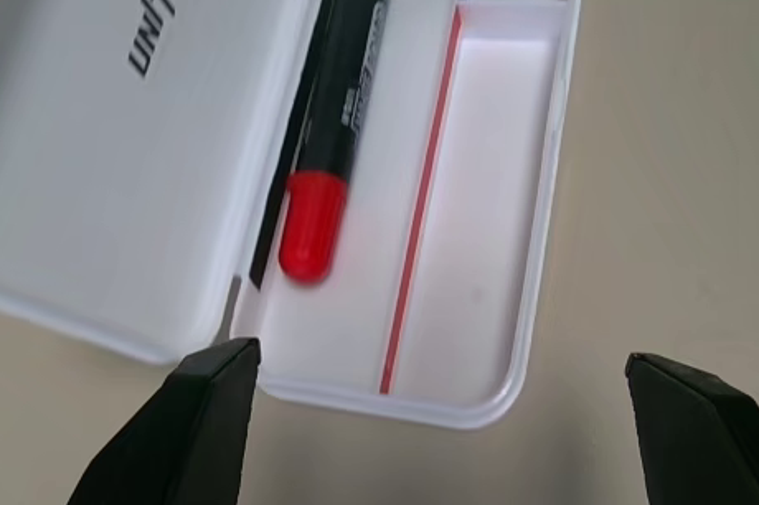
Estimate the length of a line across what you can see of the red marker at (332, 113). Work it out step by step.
Real size ~ 1.8 cm
Edges: (307, 108), (361, 120)
Size in the image = sqrt((361 - 307)**2 + (120 - 108)**2) = 55 px
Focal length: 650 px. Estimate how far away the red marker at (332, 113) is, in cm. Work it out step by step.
Depth = focal length * real size / size in the image = 650 * 1.8 / 55 = 21.3 cm
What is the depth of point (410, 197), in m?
0.20
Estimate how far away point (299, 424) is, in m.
0.19
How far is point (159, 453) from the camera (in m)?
0.09
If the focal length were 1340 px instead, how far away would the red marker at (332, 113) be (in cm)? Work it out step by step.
Depth = focal length * real size / size in the image = 1340 * 1.8 / 55 = 43.9 cm
